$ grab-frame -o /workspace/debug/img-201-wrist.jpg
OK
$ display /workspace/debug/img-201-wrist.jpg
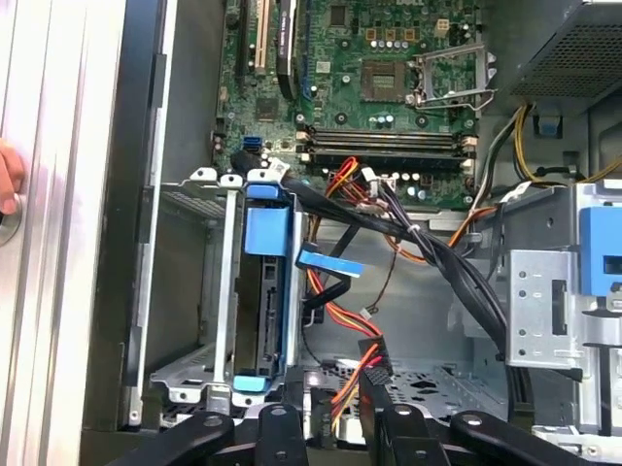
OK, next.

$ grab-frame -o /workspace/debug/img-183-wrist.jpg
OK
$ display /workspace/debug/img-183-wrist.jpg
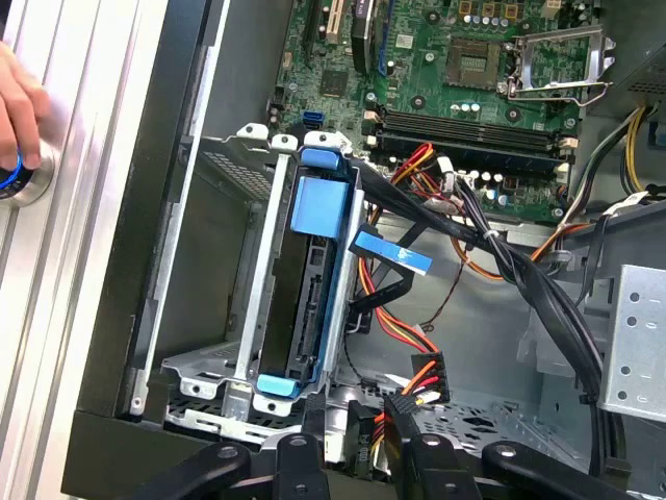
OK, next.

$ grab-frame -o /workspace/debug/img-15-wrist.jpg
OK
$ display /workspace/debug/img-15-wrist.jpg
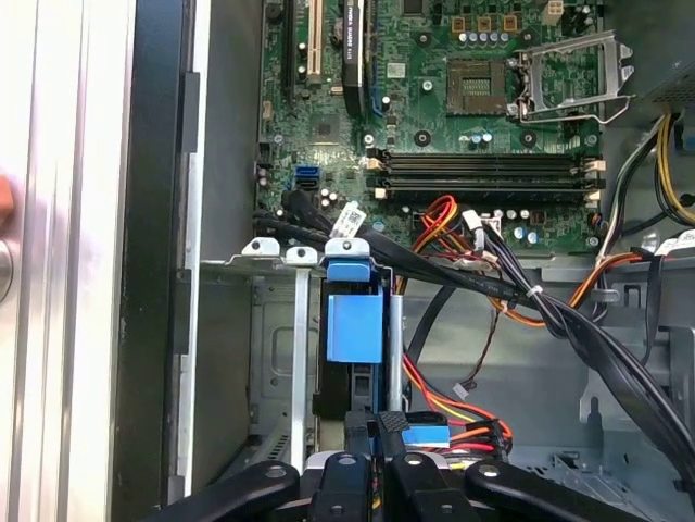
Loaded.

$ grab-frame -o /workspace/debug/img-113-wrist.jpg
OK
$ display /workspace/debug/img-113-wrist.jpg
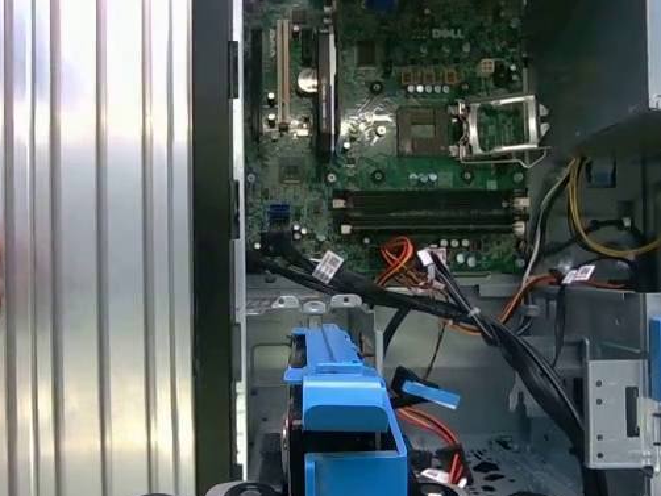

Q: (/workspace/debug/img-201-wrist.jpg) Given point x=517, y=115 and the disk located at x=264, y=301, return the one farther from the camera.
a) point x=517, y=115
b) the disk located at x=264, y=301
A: a) point x=517, y=115
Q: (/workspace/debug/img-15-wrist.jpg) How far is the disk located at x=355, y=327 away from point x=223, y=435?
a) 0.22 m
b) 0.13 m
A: b) 0.13 m
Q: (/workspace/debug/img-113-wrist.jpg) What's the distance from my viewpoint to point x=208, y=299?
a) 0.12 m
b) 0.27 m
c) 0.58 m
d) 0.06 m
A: b) 0.27 m
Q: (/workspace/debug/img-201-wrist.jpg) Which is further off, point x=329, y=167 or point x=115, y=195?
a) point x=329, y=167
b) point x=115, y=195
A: a) point x=329, y=167
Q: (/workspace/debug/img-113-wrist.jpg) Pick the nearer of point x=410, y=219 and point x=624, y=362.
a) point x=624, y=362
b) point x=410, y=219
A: a) point x=624, y=362
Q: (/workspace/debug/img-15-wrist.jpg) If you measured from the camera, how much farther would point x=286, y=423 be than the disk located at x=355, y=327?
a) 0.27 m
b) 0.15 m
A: b) 0.15 m
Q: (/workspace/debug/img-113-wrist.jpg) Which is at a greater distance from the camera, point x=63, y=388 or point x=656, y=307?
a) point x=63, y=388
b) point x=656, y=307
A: a) point x=63, y=388
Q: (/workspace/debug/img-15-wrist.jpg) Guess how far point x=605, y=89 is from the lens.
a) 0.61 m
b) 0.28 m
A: b) 0.28 m
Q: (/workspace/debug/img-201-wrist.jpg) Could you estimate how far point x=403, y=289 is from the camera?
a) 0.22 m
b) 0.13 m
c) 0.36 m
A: c) 0.36 m
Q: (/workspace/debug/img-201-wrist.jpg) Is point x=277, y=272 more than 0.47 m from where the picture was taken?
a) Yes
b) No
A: b) No
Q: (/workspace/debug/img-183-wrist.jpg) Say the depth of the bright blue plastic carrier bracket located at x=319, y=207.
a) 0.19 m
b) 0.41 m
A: a) 0.19 m
